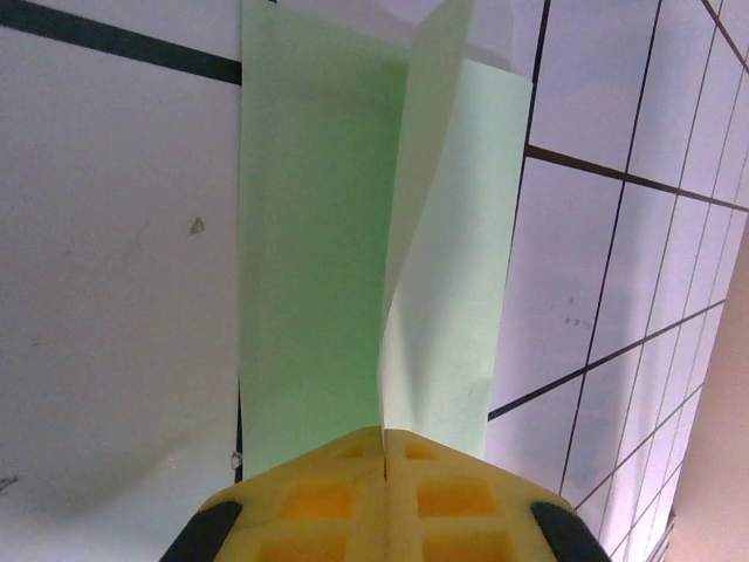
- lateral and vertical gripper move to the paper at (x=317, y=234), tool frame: left: 14 mm / up: 36 mm
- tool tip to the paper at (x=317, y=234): 48 mm
